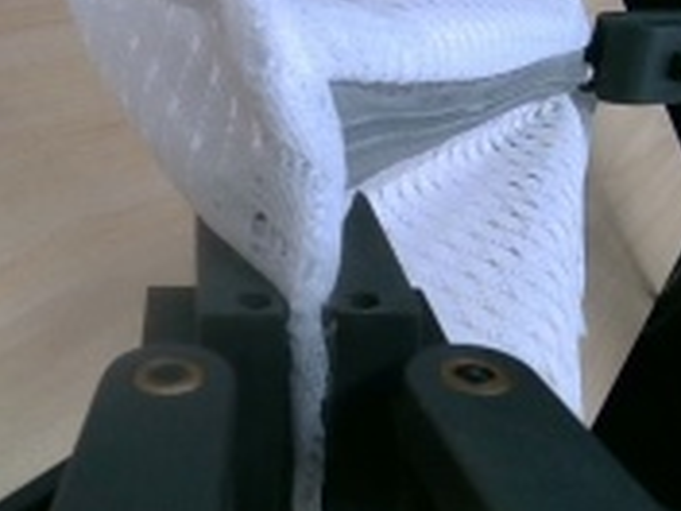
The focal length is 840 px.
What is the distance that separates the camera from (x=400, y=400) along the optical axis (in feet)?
0.24

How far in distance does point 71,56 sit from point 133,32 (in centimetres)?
6.3

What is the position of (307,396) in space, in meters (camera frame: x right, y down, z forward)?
(-0.004, 0.014, 0.084)

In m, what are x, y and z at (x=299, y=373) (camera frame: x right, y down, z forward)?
(-0.004, 0.011, 0.084)

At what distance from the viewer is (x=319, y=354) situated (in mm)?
84

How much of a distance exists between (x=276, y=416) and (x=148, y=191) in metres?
0.10

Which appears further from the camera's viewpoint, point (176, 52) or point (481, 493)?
point (176, 52)

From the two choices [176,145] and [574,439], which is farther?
[176,145]

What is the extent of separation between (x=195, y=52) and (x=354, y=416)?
4.7 cm

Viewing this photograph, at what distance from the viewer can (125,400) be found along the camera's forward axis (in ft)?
0.22

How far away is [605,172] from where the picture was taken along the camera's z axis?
0.45 metres

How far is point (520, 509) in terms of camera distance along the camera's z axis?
60mm

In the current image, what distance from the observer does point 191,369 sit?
2.89 inches

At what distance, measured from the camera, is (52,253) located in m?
0.15

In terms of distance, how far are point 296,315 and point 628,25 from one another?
0.625ft

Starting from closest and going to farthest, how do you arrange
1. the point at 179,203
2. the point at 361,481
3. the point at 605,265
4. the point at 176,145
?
1. the point at 361,481
2. the point at 176,145
3. the point at 179,203
4. the point at 605,265

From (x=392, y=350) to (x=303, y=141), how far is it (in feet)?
0.08

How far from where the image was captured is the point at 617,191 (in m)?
0.46

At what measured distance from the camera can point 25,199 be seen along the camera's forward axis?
0.486 feet

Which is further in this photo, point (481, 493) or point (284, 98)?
point (284, 98)

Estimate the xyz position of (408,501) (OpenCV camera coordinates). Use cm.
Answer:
(0.5, 2.1, 7.6)

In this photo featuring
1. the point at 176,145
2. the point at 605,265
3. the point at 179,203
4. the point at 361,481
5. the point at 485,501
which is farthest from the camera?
the point at 605,265
